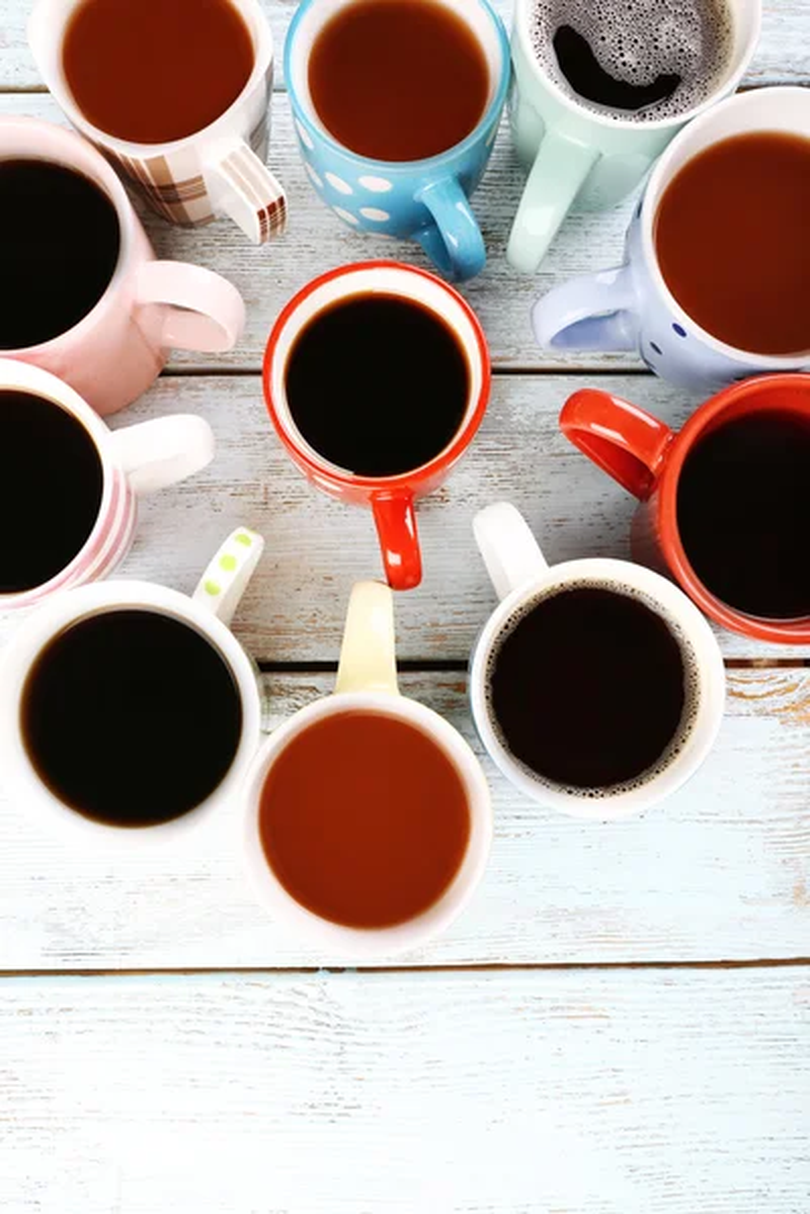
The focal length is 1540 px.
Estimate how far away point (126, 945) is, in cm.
56.8
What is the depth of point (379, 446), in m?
0.53
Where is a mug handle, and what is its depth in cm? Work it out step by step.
Location: (547, 197)
Opposite edges: (517, 268), (574, 140)
Apparent size = √((574 − 517)² + (268 − 140)²) = 140 px
Actual size ≈ 4.7 cm
Distance from the camera = focal length × actual size / apparent size = 1540 × 4.7 / 140 = 51.7 cm
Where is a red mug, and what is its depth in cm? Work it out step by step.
Location: (381, 488)
Opposite edges: (365, 262), (397, 589)
Apparent size = √((397 − 365)² + (589 − 262)²) = 329 px
Actual size ≈ 11.0 cm
Distance from the camera = focal length × actual size / apparent size = 1540 × 11.0 / 329 = 51.5 cm
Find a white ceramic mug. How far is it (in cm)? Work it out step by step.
Location: (381, 701)
Opposite edges: (373, 583), (373, 956)
Apparent size = 956 − 583 = 373 px
Actual size ≈ 12.3 cm
Distance from the camera = focal length × actual size / apparent size = 1540 × 12.3 / 373 = 50.8 cm
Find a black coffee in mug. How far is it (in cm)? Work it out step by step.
Location: (132, 717)
Opposite edges: (29, 678), (233, 755)
Apparent size = √((233 − 29)² + (755 − 678)²) = 218 px
Actual size ≈ 7.4 cm
Distance from the camera = focal length × actual size / apparent size = 1540 × 7.4 / 218 = 52.3 cm
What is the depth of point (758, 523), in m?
0.53
